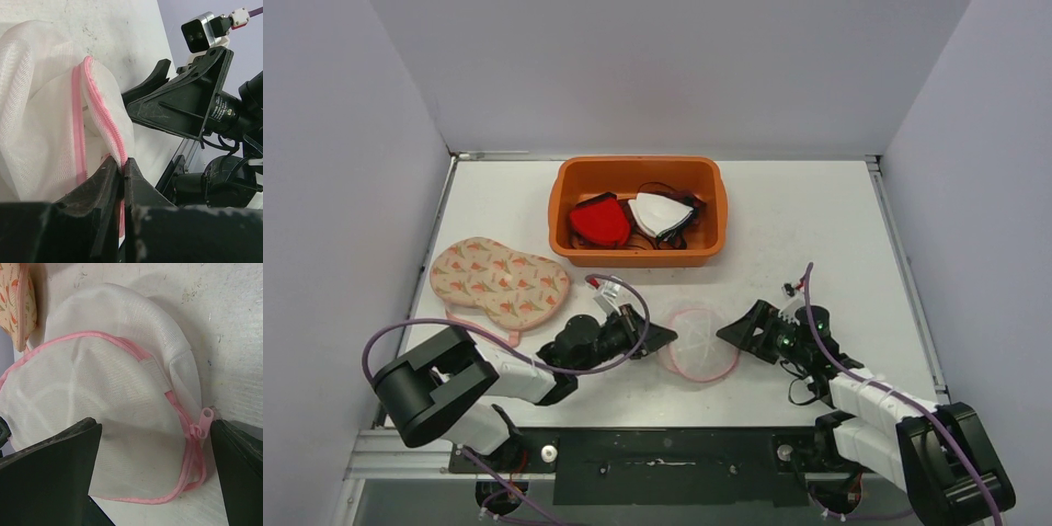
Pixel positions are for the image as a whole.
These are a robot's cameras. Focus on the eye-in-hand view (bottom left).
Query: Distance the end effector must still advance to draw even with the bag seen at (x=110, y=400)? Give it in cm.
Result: about 0.8 centimetres
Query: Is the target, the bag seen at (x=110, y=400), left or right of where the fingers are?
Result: left
